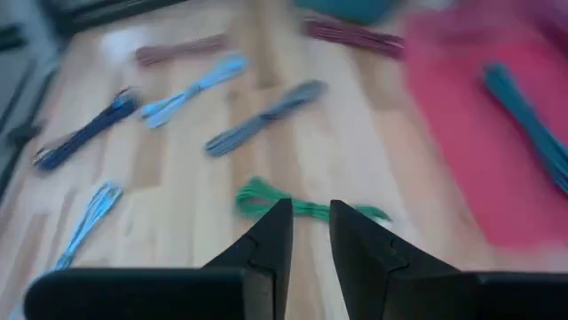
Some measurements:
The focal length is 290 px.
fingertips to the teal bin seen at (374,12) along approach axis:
34.1 cm
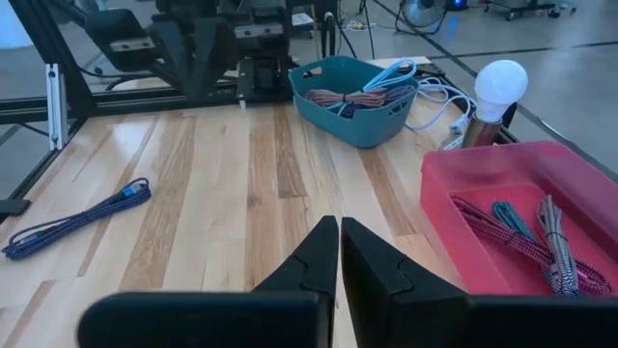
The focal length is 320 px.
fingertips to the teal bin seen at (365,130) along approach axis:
38.3 cm
